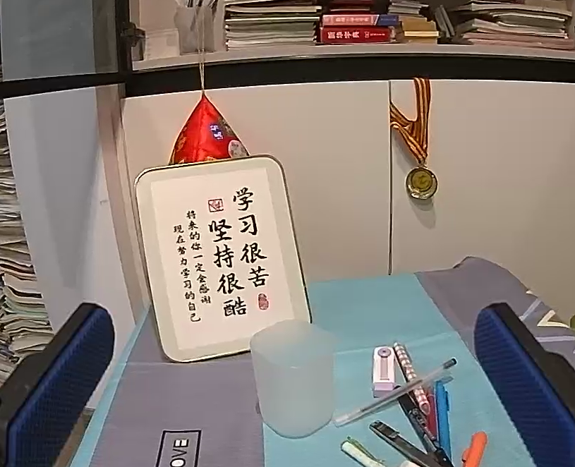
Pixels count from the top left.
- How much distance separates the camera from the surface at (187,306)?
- 20.0 in.
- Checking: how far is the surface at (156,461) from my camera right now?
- 13.9 in.
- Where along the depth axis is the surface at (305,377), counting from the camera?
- 14.2 in.
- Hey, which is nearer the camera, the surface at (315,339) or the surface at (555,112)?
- The surface at (315,339).
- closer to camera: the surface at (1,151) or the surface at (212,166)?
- The surface at (212,166).
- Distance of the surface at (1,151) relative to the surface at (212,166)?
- 25.5 in.
